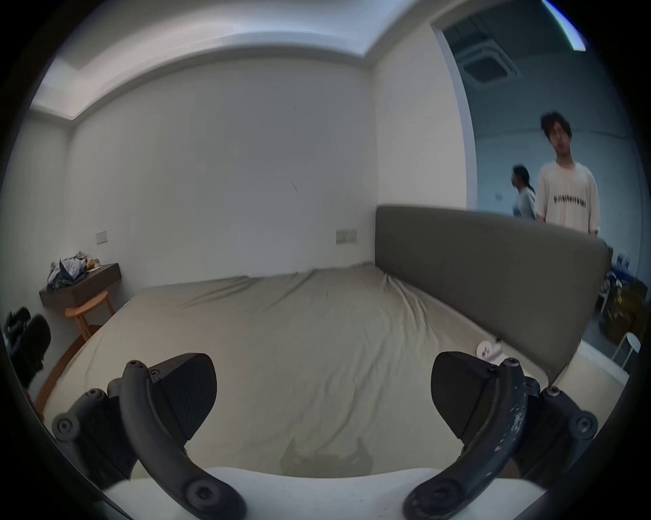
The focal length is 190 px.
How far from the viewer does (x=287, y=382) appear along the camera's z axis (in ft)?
1.68

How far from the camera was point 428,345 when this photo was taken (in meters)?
0.63

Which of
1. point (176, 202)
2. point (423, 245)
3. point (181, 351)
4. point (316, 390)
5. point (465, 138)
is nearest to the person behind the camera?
point (316, 390)

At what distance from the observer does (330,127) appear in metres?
1.26

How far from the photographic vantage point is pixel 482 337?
0.59 m

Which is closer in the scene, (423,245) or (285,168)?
(423,245)

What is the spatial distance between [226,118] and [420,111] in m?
1.33

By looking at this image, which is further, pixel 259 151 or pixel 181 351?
pixel 259 151

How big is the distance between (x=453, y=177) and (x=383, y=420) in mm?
1069

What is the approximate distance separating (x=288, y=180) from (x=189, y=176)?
2.442 feet

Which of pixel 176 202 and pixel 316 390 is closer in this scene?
pixel 316 390

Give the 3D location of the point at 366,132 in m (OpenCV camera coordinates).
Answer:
(0.333, -1.052, 1.337)

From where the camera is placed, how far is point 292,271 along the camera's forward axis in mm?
1477

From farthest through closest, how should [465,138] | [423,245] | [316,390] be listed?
[423,245]
[465,138]
[316,390]

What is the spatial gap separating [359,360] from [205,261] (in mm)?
1254

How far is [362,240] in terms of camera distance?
1572 mm

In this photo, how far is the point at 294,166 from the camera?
1.27 meters

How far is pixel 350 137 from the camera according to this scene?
1318 millimetres

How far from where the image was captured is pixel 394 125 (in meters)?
1.13

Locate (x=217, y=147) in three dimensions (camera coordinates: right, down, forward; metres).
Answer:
(-0.767, -0.806, 1.074)

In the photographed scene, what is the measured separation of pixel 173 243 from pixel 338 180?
4.433 feet

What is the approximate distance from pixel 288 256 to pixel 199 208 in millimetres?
764

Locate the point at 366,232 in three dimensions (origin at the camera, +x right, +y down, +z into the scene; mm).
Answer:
(338, -235, 1562)
